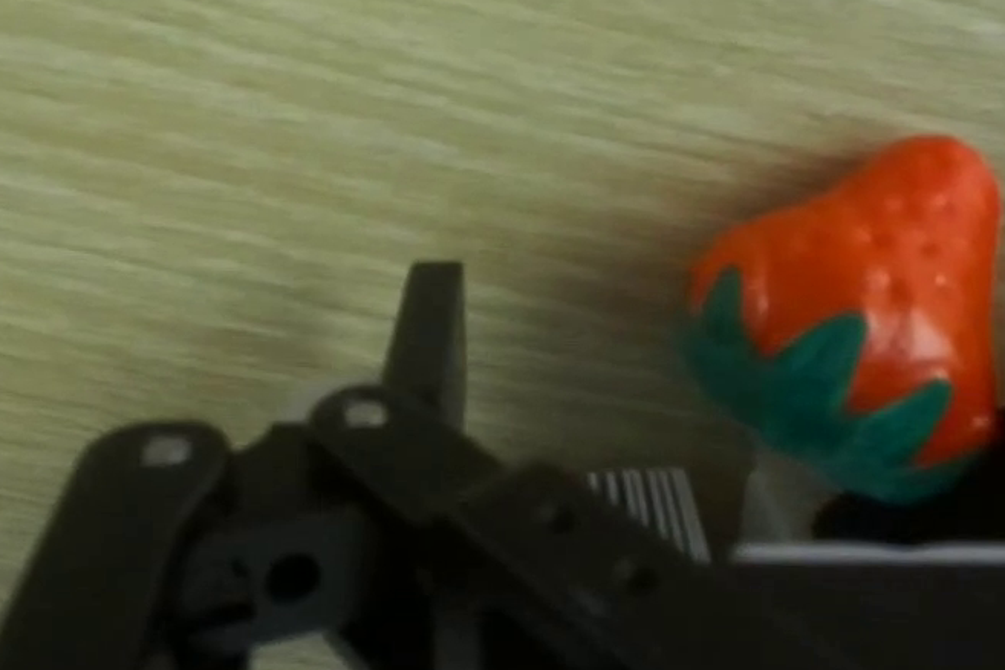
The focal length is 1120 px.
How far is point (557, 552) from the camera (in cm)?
8.7
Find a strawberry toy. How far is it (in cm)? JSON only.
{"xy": [842, 291], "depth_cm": 14.1}
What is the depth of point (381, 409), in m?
0.115
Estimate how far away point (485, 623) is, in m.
0.096
